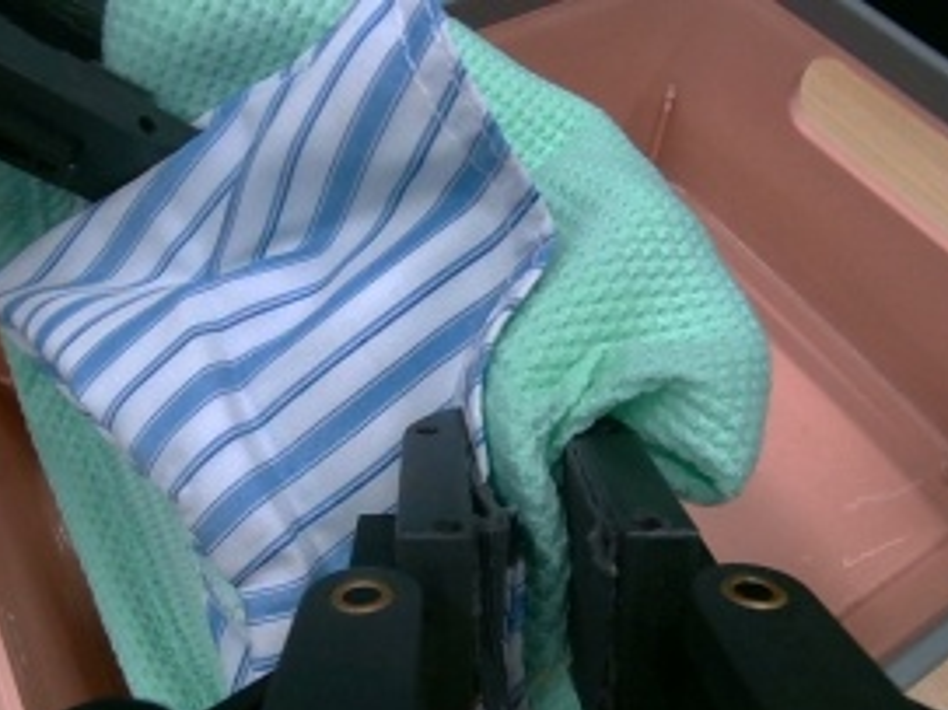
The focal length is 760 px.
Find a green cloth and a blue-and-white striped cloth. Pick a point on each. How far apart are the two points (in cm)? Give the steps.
Green cloth: at (634, 341), depth ≈ 9.5 cm
Blue-and-white striped cloth: at (264, 309), depth ≈ 11.6 cm
Gap across the image ≈ 5.2 cm
Depth gap = 11.6 - 9.5 = 2.1 cm
Total distance = √(gap across the image² + depth gap²) = √(5.2² + 2.1²) = 5.6 cm
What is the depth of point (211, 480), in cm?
9.6
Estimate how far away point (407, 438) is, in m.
0.093
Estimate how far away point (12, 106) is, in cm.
11.3
